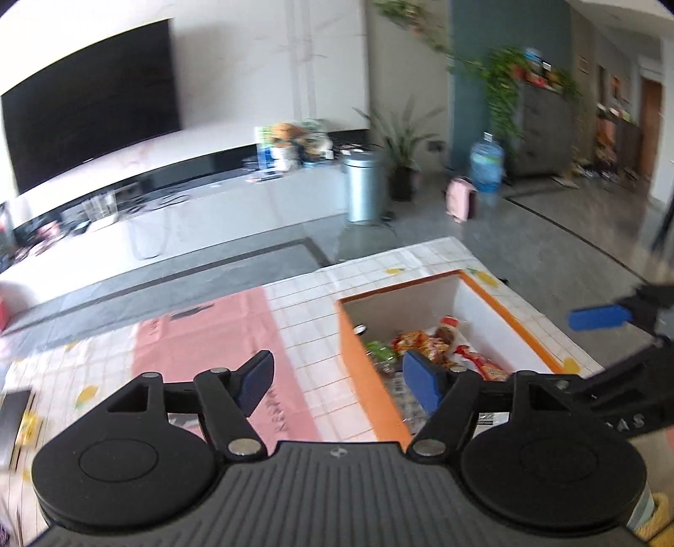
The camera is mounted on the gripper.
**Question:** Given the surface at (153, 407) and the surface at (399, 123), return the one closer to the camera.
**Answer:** the surface at (153, 407)

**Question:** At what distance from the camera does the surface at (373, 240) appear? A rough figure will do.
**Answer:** 169 centimetres

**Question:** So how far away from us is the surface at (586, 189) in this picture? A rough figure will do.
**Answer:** 262 centimetres

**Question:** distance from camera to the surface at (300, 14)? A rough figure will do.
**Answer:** 140 centimetres

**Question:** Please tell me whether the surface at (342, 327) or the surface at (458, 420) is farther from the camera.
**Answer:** the surface at (342, 327)

